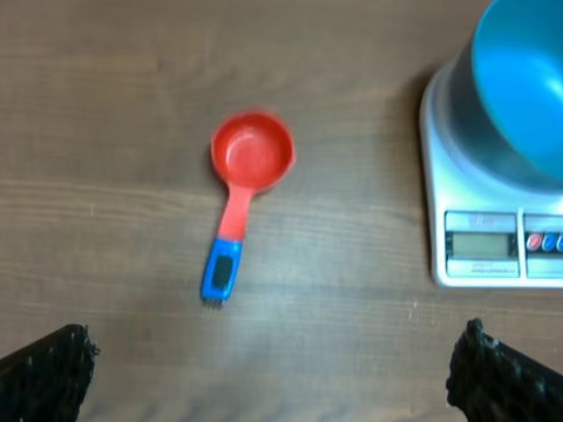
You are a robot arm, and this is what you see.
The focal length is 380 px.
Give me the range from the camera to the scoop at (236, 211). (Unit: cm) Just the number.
29.1

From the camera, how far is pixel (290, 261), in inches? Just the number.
12.2

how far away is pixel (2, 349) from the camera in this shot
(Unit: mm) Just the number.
265

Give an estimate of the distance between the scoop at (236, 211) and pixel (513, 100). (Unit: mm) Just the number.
266

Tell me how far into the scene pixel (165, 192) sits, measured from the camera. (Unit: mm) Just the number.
311

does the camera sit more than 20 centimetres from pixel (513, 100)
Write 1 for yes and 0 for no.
1

